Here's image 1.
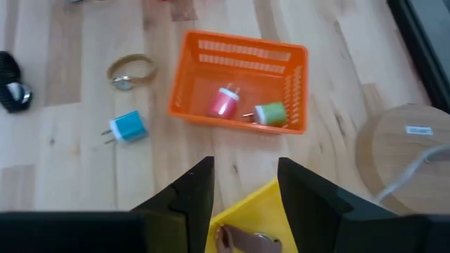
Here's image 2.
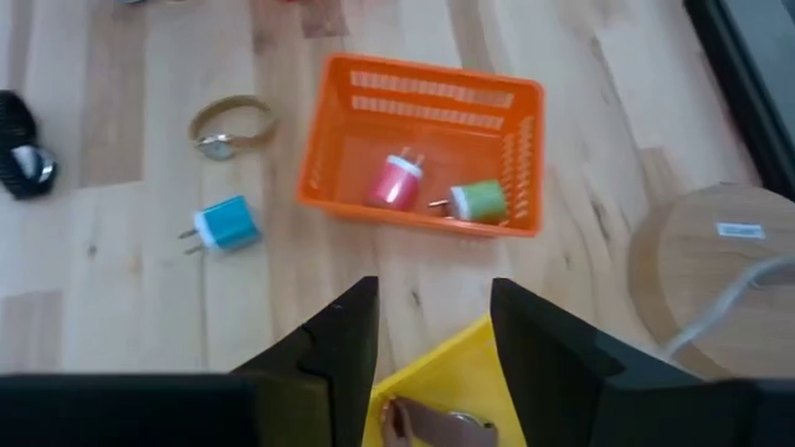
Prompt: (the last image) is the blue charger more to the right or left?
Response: left

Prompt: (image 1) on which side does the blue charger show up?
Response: left

